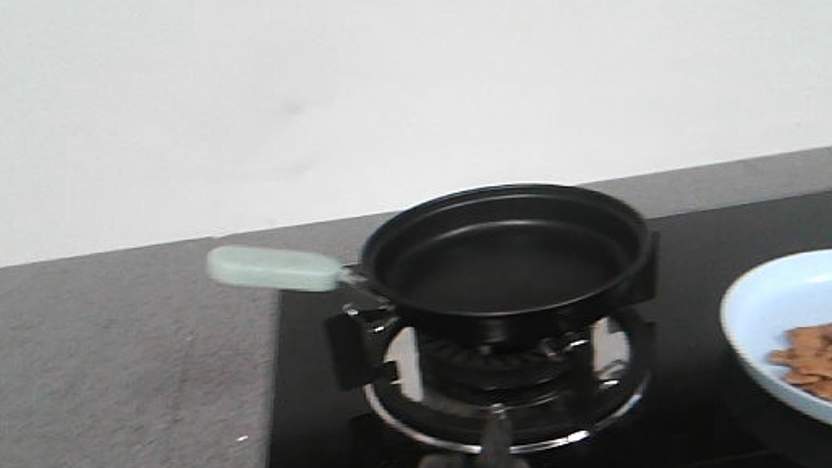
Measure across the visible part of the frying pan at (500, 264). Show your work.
True size ≈ 22.8 cm
Edges: (208, 265), (651, 265)
Apparent size = 651 - 208 = 443 px
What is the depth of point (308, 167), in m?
0.693
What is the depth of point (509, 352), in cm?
43.7
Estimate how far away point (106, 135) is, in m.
0.647
